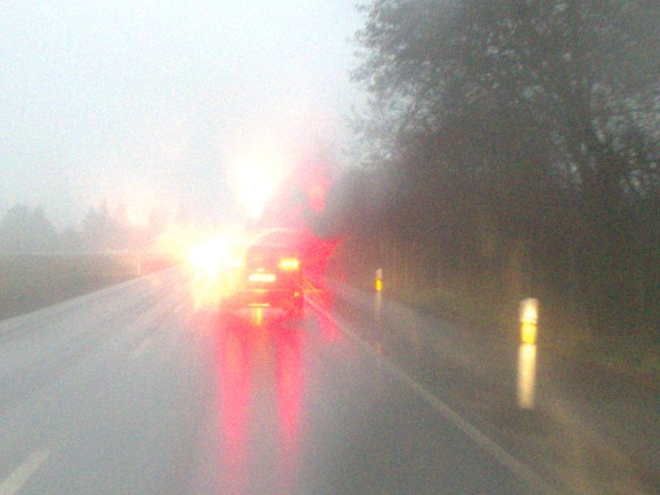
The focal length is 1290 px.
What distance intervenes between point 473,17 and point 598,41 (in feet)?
17.6

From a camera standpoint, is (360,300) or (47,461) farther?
(360,300)

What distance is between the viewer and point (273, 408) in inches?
1000

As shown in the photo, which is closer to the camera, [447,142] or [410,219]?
[447,142]

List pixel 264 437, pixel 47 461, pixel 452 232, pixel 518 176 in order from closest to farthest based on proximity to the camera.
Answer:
pixel 47 461
pixel 264 437
pixel 518 176
pixel 452 232

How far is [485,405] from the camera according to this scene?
12.8 metres

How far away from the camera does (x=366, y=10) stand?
32468 millimetres

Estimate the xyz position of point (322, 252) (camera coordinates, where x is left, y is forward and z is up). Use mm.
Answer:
(138, 25633, -99)

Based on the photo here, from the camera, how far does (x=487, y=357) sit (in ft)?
42.8

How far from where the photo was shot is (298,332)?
84.2 ft

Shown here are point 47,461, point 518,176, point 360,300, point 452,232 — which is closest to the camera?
point 47,461

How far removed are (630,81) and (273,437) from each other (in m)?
9.51

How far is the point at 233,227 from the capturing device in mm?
25483

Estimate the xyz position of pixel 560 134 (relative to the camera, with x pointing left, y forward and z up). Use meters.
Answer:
(-5.15, 29.05, 2.41)

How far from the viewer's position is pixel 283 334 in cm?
2548

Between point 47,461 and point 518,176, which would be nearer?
point 47,461

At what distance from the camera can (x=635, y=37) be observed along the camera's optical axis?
891 inches

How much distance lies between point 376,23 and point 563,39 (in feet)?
32.9

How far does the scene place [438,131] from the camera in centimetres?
3112

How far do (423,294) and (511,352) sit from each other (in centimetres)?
1405

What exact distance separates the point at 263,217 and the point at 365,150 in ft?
77.0

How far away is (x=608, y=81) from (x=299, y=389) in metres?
8.51

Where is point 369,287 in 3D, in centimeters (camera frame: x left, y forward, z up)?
(-82, 2710, -81)
